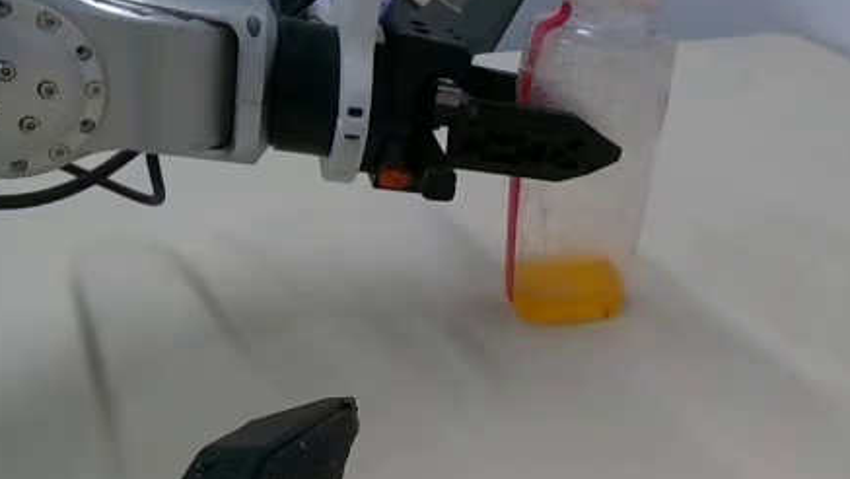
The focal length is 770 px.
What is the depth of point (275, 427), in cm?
8.4
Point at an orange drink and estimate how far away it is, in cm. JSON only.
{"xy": [566, 293], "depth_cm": 36.8}
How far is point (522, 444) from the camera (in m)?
0.30
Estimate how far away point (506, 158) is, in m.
0.31
